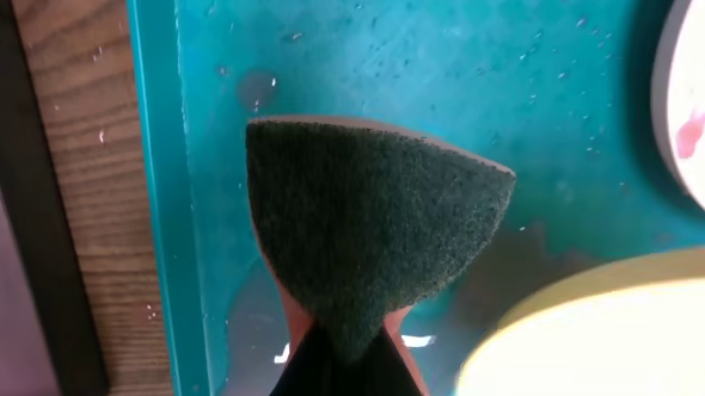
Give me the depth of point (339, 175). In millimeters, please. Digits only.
79
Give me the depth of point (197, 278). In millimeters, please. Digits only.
197
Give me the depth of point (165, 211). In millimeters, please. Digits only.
177
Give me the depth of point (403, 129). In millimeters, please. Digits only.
192
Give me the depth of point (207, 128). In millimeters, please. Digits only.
182
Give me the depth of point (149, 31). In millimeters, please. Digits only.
162
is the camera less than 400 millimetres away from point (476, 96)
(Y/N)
Y.
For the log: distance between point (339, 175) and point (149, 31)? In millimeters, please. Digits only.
135
